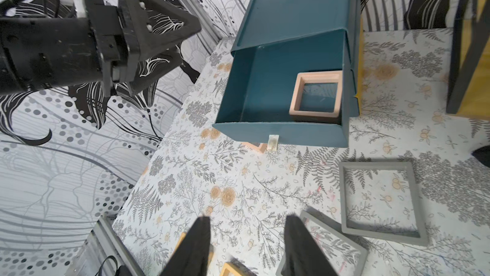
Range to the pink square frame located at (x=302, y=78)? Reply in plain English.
From the lens, the pink square frame located at (x=302, y=78) is about 326 mm away.
